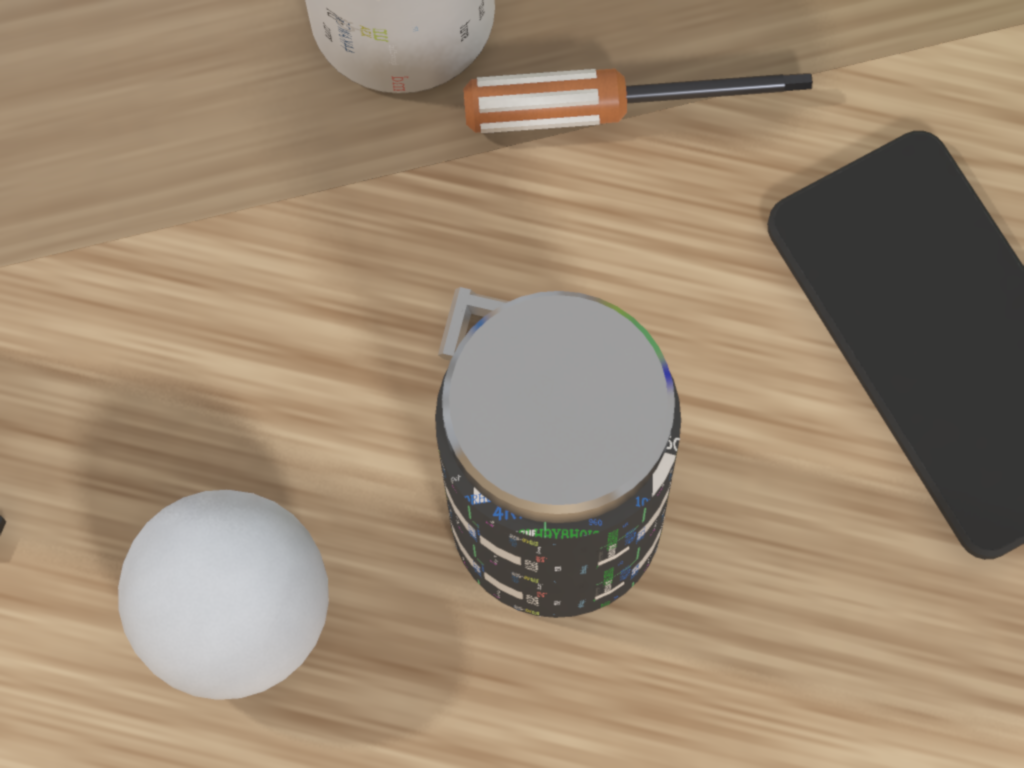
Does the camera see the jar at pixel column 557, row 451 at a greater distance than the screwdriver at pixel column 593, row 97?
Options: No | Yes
No

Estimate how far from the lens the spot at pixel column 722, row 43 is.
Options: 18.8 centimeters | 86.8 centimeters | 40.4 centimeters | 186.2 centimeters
86.8 centimeters

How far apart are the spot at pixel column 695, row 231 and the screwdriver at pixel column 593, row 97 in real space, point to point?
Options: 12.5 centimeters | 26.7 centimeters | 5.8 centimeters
5.8 centimeters

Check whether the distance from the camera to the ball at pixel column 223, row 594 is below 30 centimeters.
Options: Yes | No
No

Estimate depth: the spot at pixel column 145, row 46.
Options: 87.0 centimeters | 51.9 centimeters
87.0 centimeters

